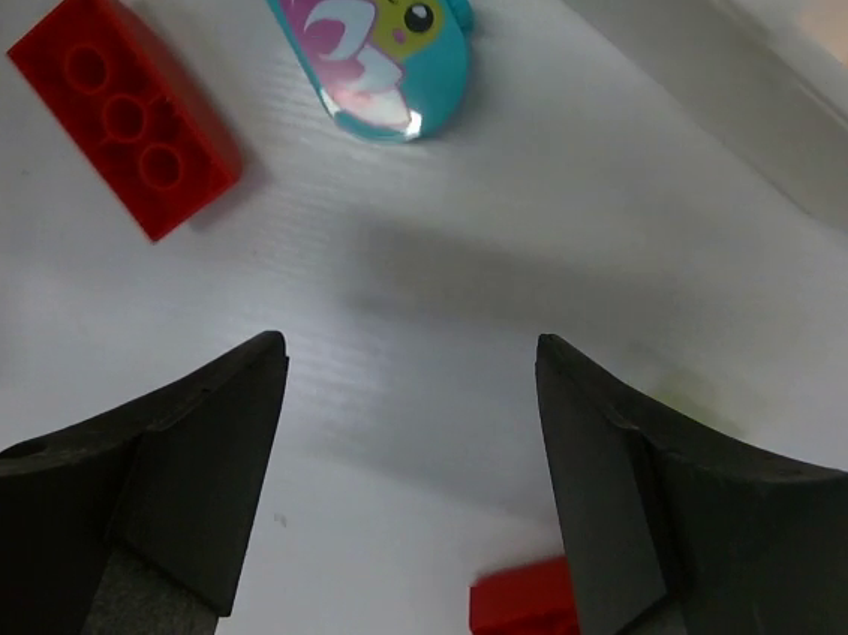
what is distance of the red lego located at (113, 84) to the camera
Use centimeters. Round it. about 16 centimeters
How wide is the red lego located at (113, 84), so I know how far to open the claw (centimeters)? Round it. about 4 centimeters
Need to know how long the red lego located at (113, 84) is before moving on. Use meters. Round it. about 0.06 meters
